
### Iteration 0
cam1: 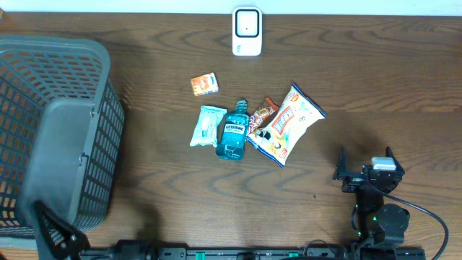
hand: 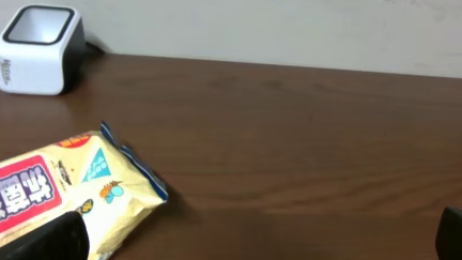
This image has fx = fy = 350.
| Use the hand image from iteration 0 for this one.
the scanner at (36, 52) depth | 45.1 centimeters |

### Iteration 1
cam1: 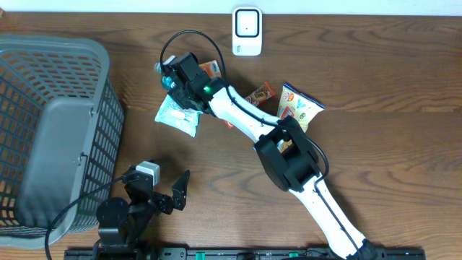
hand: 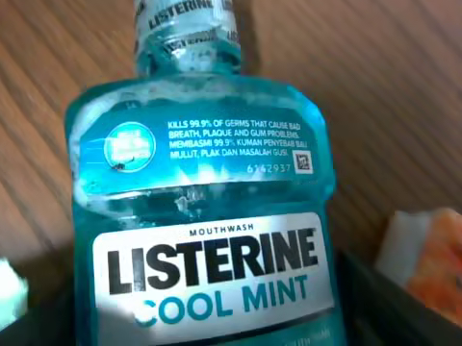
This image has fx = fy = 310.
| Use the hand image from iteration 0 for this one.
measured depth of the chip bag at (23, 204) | 25.7 centimeters |
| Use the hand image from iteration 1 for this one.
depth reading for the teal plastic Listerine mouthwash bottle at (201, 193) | 6.8 centimeters |
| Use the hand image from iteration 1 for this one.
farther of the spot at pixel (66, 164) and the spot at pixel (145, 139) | The spot at pixel (66, 164) |
